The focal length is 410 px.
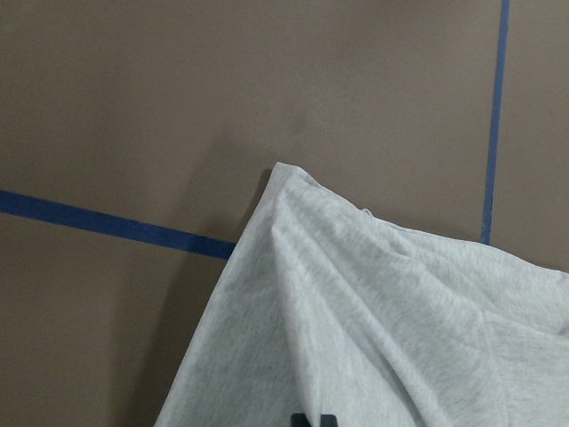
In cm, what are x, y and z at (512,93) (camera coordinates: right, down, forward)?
(19.4, -10.4, 35.1)

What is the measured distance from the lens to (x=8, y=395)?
0.599ft

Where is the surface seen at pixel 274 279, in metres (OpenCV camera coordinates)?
(-0.006, 0.034, 0.219)

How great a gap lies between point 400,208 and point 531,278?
11.8 centimetres

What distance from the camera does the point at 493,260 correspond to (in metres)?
0.297

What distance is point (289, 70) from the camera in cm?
25.8

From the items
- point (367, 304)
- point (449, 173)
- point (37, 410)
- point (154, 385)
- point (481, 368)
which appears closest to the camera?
point (37, 410)

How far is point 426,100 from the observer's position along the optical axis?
0.307 m

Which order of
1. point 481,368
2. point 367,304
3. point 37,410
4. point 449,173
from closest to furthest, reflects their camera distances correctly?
point 37,410 → point 367,304 → point 481,368 → point 449,173

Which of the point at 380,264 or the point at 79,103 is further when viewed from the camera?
the point at 380,264

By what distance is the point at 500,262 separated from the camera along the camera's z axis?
30.0 cm

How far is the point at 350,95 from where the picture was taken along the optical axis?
27.7 cm

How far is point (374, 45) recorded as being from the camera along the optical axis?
28.9 cm

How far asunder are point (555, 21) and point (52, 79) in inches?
16.97

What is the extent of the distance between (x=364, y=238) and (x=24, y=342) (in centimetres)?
17.6

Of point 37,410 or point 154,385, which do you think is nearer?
point 37,410

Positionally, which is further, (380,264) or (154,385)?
(380,264)

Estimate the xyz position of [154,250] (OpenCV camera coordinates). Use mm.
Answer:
(-68, 18, 214)

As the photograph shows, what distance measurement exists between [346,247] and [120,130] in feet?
0.443

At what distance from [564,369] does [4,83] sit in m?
0.389

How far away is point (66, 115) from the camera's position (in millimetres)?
202

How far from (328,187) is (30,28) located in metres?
0.179

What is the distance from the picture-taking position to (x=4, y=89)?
19.2 cm
